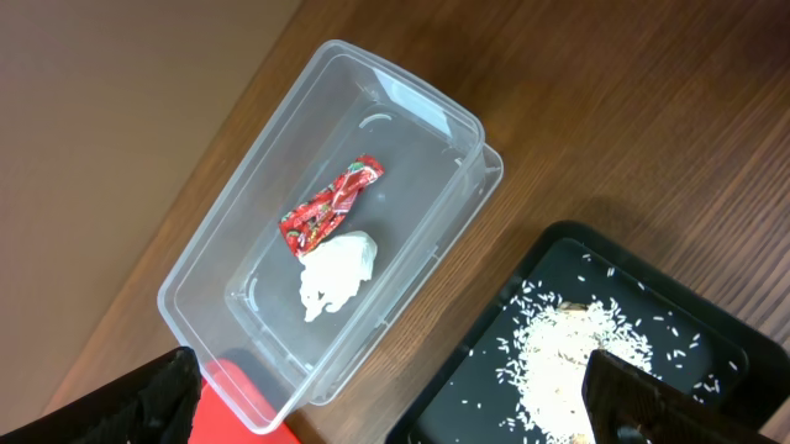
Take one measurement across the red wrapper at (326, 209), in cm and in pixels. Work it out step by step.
Physical size: about 13.4 cm
Edge pixels: (287, 241), (382, 166)
Size in the image = sqrt((382 - 287)^2 + (241 - 166)^2) = 121 px
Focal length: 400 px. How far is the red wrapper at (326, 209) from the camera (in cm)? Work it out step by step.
Depth = focal length * physical size / size in the image = 400 * 13.4 / 121 = 44.3 cm
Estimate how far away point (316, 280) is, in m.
0.426
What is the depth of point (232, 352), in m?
0.454
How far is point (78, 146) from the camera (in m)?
0.418
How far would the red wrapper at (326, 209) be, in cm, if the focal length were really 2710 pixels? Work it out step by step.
Depth = focal length * physical size / size in the image = 2710 * 13.4 / 121 = 300.1 cm
